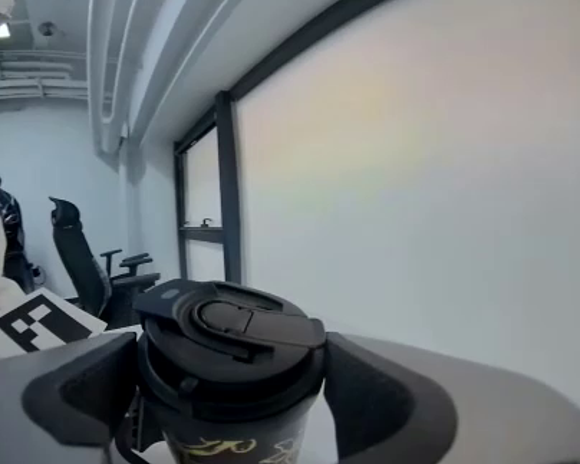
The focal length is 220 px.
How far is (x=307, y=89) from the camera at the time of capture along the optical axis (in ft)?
2.892

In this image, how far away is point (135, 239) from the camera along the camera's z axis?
217.8 cm

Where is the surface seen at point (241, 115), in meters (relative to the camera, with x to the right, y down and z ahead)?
(-0.270, -0.733, 1.238)

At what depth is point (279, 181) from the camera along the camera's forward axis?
1069 millimetres

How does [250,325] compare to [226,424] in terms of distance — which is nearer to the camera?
[226,424]

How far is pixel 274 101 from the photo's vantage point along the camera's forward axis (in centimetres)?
103.2

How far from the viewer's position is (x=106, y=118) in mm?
1561

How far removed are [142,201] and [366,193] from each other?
7.512 feet

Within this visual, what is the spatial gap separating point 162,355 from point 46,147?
11.487 feet

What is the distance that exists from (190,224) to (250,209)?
1.010 metres

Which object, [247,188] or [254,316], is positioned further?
[247,188]

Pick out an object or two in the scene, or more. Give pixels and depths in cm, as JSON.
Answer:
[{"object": "black lid", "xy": [231, 335], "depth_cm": 9.1}]

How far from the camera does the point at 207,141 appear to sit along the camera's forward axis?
1572 millimetres

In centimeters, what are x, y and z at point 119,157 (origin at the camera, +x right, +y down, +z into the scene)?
(-211.5, -99.2, 211.2)

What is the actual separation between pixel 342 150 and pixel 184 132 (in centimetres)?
166.6

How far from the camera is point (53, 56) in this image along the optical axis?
1020 mm

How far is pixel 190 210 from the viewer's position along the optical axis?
193.8 centimetres

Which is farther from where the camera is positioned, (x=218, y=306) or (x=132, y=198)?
(x=132, y=198)
